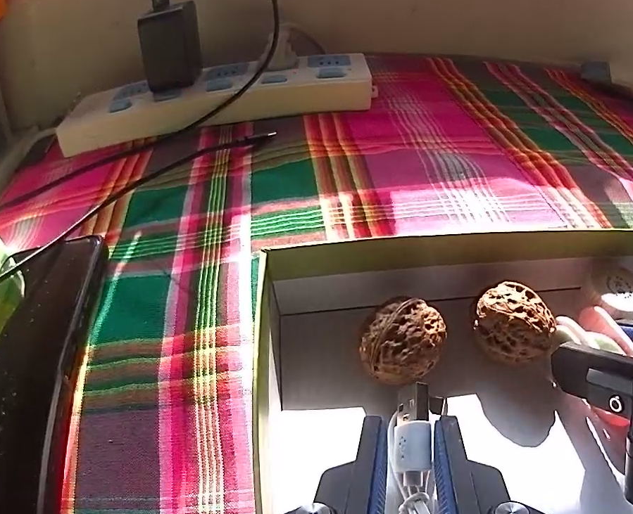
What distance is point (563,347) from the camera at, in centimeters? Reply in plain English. Measured from the camera, point (563,347) is 13 cm away.
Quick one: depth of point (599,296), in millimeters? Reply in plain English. In this image, the depth of point (599,296) is roughly 142 mm.
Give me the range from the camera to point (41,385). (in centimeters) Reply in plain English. Point (41,385) appears at a camera distance of 14 cm.
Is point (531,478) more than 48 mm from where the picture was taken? Yes.
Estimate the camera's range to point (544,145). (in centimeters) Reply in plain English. In camera coordinates, point (544,145) has a depth of 27 cm.
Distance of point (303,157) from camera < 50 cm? Yes.
